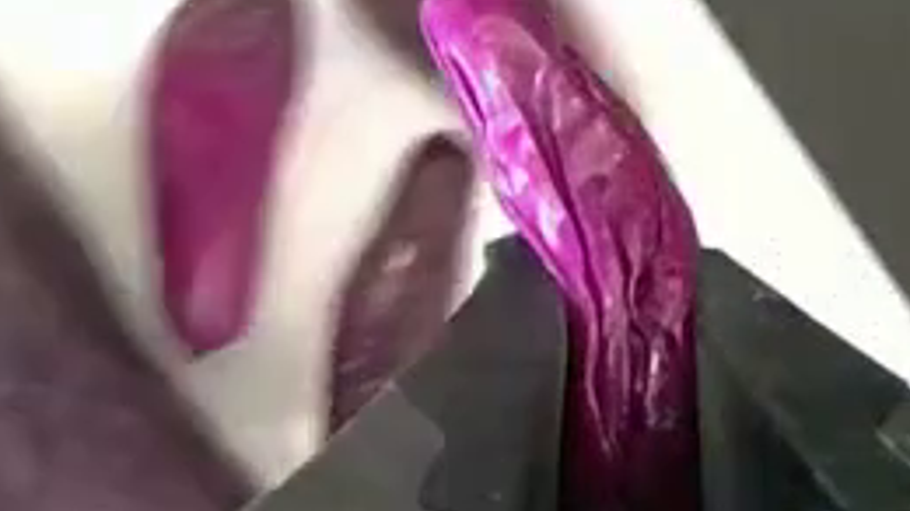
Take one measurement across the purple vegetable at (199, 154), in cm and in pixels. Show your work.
Real span ≈ 2.2 cm
Edges: (147, 144), (274, 169)
Apparent span = √((274 - 147)² + (169 - 144)²) = 129 px
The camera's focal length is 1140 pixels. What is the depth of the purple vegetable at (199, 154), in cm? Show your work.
Depth = focal length × real span / apparent span = 1140 × 2.2 / 129 = 19.4 cm
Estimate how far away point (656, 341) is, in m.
0.09
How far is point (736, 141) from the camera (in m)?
0.22
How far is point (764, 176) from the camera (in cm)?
22.0
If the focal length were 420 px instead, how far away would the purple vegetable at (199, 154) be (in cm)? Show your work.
Depth = focal length × real span / apparent span = 420 × 2.2 / 129 = 7.2 cm
